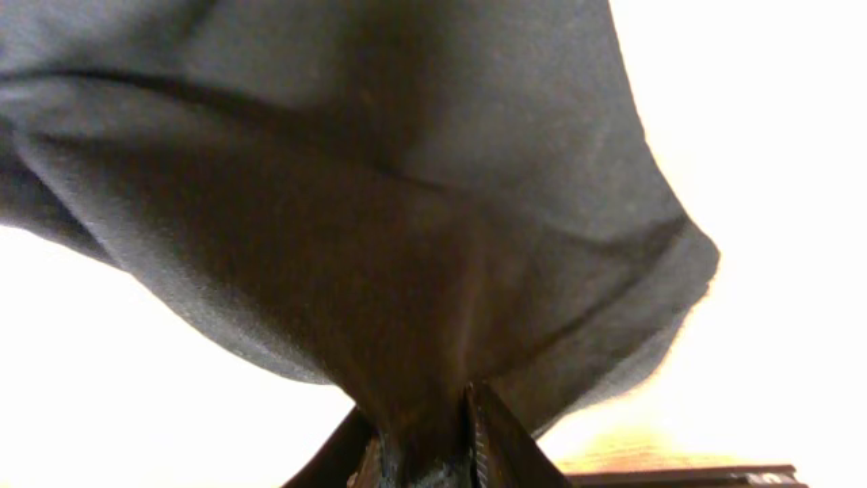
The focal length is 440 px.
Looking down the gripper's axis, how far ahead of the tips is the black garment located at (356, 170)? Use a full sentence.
The forward distance from the fingertips along the tool axis to the black garment located at (356, 170) is 0.100 meters.
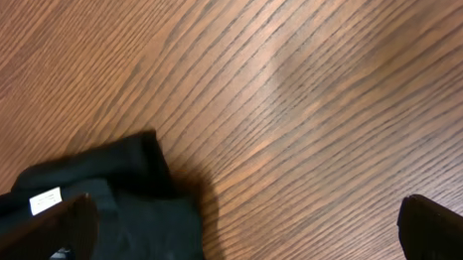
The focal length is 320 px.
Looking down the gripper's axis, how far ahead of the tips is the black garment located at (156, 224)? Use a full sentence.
The forward distance from the fingertips along the tool axis to the black garment located at (156, 224) is 0.133 meters.
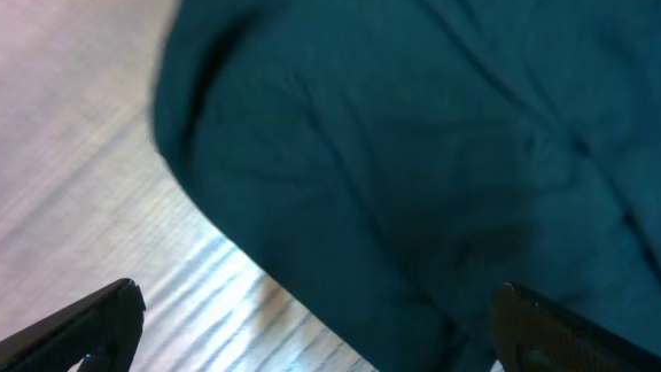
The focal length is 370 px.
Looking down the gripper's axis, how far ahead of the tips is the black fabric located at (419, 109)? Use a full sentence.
The forward distance from the fingertips along the tool axis to the black fabric located at (419, 109) is 0.111 meters.
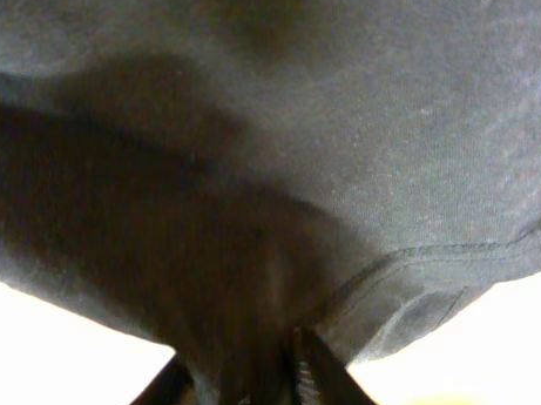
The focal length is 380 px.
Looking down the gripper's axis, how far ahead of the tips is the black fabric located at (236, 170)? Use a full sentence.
The forward distance from the fingertips along the tool axis to the black fabric located at (236, 170) is 0.041 meters.
